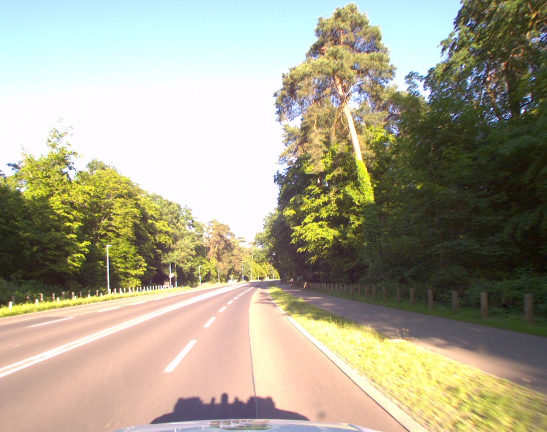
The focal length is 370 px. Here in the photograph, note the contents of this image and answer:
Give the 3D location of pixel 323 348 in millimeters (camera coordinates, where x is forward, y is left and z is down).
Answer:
(7645, -1045, 2790)

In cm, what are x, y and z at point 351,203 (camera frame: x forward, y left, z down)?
(3687, -721, -102)

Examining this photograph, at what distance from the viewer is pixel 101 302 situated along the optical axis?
23061 millimetres

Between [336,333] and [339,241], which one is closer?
[336,333]

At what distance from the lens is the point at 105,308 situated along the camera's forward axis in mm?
18154

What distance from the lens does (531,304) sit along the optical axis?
9.90 meters

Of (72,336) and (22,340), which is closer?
(22,340)

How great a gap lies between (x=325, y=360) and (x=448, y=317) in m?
7.43

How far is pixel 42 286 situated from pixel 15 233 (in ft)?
17.3

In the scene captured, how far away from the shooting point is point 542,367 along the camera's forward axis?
582cm

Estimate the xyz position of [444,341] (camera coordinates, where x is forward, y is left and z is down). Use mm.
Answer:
(8161, -3699, 2734)

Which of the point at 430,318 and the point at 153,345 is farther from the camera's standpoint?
the point at 430,318

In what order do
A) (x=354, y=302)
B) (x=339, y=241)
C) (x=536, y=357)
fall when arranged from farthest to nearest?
(x=339, y=241)
(x=354, y=302)
(x=536, y=357)

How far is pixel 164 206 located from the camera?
67323 millimetres

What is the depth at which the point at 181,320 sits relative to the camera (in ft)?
41.8

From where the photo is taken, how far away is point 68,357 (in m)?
6.64

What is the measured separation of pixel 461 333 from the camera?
9.18m

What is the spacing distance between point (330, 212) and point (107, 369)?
3224cm

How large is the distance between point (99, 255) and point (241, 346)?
138 feet

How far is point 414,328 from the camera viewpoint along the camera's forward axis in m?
10.3

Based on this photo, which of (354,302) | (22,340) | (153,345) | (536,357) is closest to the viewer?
(536,357)

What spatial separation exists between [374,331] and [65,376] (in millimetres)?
7636

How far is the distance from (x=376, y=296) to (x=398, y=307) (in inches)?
182
